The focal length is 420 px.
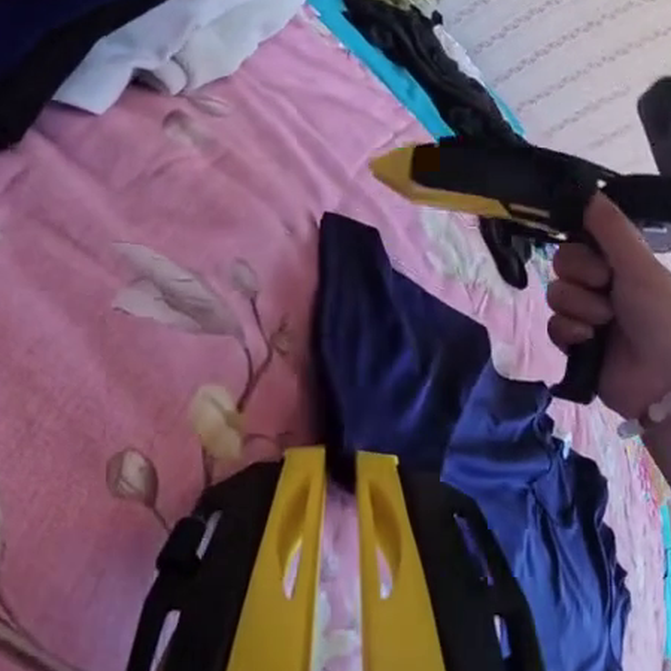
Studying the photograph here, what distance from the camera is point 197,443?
146 mm

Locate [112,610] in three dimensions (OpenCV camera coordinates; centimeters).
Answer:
(-7.1, 7.9, 9.8)

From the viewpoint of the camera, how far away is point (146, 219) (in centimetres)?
18.0

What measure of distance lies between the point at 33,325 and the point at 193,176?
0.388ft

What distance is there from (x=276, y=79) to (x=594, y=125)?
163.3 centimetres

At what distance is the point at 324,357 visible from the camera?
21.3 cm

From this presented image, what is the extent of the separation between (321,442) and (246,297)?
0.253ft

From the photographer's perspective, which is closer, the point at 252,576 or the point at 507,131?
the point at 252,576

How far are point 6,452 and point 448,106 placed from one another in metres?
0.756

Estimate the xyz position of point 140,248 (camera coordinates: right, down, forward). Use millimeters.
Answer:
(-82, -40, 171)

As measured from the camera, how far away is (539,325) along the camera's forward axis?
532 mm

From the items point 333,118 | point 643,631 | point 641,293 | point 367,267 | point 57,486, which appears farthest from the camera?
point 643,631

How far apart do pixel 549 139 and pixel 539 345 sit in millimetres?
1434

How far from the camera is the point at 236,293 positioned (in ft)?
0.638

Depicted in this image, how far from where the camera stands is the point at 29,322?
0.126 m

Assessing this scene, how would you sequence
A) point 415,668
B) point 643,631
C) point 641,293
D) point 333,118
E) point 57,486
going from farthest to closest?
point 643,631, point 333,118, point 641,293, point 57,486, point 415,668

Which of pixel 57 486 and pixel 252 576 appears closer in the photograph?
pixel 252 576

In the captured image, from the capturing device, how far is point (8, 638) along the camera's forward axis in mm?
75

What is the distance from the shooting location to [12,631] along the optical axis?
7.7 cm

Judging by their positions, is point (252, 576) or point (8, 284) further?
point (8, 284)

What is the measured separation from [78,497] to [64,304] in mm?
70

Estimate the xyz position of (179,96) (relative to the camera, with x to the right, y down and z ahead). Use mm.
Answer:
(-93, -152, 235)

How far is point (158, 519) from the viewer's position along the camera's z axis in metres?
0.122
